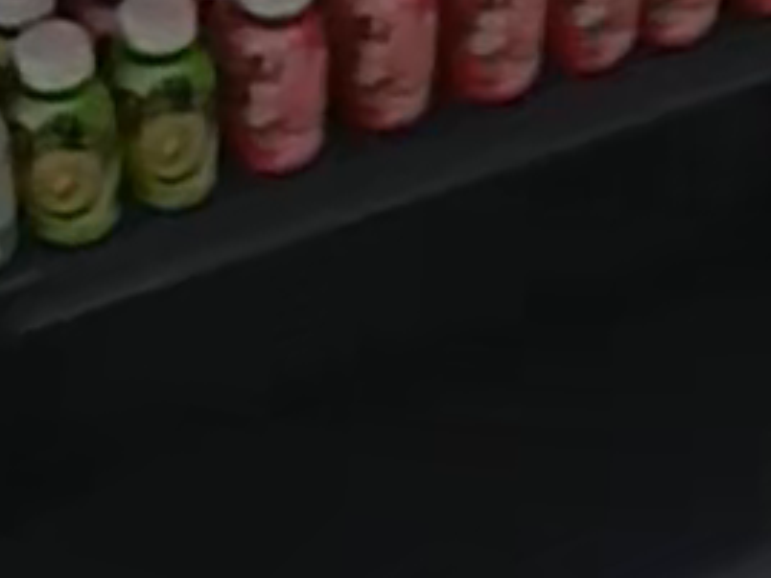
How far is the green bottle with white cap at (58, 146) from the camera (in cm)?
99.8
